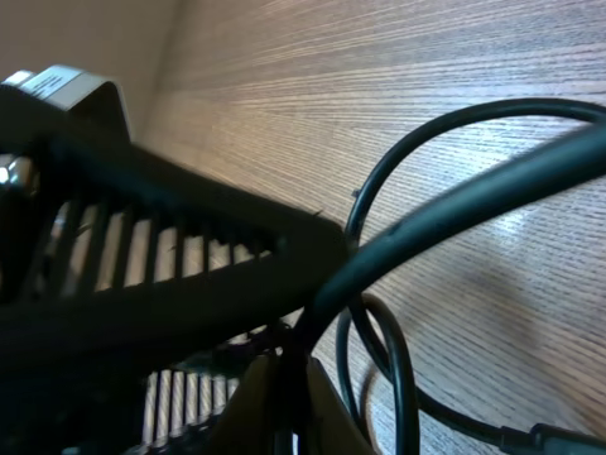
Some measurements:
How far away does pixel x=456, y=255 sit from the point where this was shot, in metres? No need to be exact. Leave out the unit.
0.17
How far away does pixel x=433, y=364 sit from the point where this was shot, in metres? No need to be exact. Leave out the unit.
0.17
How far away does pixel x=154, y=206 sit from the point where this was shot, in metres? No need to be exact. Leave out the unit.
0.08
How far away does pixel x=230, y=33 sit from the point where this was shot, in metres? No need to be exact. Leave out the unit.
0.41
How far away does pixel x=109, y=207 sit from the point where this was shot, in metres? No need to be exact. Leave out the unit.
0.08
